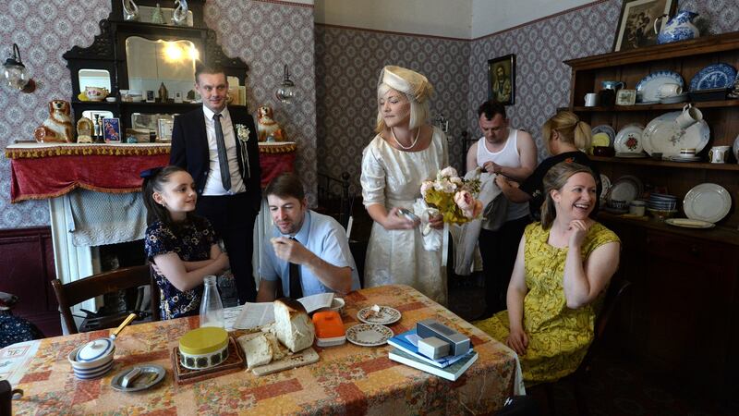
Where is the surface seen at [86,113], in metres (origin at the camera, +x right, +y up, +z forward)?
(-2.34, 0.78, 3.67)

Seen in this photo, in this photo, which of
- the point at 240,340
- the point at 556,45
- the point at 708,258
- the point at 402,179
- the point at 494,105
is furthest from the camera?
the point at 556,45

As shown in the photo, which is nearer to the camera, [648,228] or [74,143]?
[648,228]

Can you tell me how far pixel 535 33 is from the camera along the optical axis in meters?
4.58

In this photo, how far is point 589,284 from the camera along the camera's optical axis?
1.74m

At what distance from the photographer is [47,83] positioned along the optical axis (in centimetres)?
356

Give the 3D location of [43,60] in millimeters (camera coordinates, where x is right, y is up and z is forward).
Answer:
(-2586, 1170, 3531)

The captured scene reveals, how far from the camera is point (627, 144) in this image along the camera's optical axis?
3361 millimetres

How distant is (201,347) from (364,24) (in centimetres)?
454

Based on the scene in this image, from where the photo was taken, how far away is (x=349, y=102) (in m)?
5.05

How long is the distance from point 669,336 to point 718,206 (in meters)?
0.90

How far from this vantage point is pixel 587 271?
1771 millimetres

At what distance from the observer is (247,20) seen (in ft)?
13.1

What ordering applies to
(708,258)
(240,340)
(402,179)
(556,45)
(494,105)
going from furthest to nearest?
(556,45) > (494,105) > (708,258) > (402,179) > (240,340)

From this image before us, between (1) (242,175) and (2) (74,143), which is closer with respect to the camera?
(1) (242,175)

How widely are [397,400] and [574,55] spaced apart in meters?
4.07

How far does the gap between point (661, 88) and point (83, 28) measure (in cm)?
440

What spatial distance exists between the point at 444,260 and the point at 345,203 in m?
2.33

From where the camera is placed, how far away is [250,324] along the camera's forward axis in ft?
4.98

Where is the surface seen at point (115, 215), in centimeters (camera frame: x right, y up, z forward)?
(-208, -6, 365)

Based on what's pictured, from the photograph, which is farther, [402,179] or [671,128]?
[671,128]

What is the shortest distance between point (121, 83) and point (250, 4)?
1.31 m

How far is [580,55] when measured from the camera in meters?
4.14
